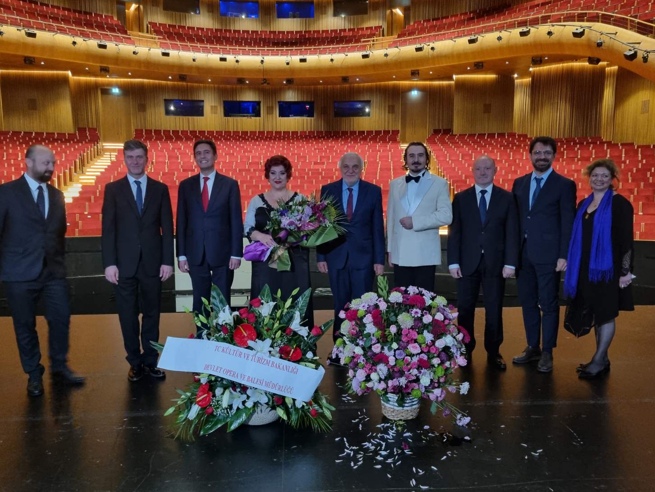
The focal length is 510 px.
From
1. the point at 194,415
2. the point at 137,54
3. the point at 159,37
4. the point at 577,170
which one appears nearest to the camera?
the point at 194,415

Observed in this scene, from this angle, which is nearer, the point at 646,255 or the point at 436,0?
the point at 646,255

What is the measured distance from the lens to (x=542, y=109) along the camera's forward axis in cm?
1418

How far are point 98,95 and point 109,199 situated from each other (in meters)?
15.0

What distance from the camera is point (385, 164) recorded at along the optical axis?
1015 cm

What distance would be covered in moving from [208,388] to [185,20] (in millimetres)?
17417

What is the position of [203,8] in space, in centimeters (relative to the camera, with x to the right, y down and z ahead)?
(-415, -796, 1699)

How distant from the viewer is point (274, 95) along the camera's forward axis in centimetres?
1705

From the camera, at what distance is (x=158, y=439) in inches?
81.1

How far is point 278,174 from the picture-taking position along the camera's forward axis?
2.65 m

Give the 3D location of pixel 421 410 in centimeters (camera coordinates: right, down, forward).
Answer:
(43, 75, 233)

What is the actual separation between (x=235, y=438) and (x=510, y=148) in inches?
445

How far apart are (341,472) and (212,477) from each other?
1.50 ft

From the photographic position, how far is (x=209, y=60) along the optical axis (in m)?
14.3

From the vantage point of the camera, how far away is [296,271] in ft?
9.08

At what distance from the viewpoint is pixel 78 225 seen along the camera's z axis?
6.39 metres

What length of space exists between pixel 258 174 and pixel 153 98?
29.7ft

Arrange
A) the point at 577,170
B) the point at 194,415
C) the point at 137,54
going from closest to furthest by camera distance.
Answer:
the point at 194,415 < the point at 577,170 < the point at 137,54

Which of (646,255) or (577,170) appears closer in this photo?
(646,255)

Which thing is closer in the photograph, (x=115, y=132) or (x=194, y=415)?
(x=194, y=415)

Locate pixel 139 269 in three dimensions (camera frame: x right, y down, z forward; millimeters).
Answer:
(-1012, 127, 2721)

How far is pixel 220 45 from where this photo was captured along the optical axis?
1559 centimetres

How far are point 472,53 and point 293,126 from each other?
21.5ft
